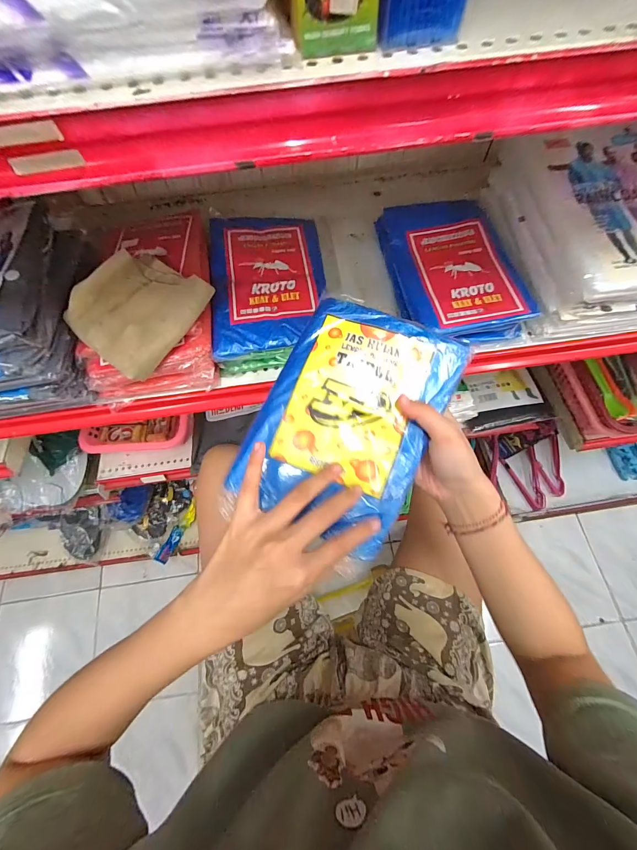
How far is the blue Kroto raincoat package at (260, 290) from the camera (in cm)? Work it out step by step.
Endpoints: (267, 217), (267, 352)
Physical size ≈ 15.4 cm
Size in pixels = 352 - 217 = 135 px
Focal length ≈ 330 px
Distance = focal length · physical size / size in pixels = 330 · 15.4 / 135 = 37.6 cm
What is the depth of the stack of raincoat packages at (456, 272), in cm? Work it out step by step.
Endpoints: (377, 219), (538, 313)
Physical size ≈ 22.4 cm
Size in pixels = √((538 - 377)² + (313 - 219)²) = 186 px
Distance = focal length · physical size / size in pixels = 330 · 22.4 / 186 = 39.7 cm
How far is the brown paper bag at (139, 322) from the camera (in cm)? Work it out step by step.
Endpoints: (198, 277), (119, 372)
Physical size ≈ 12.2 cm
Size in pixels = √((198 - 119)² + (372 - 277)²) = 124 px
Distance = focal length · physical size / size in pixels = 330 · 12.2 / 124 = 32.5 cm
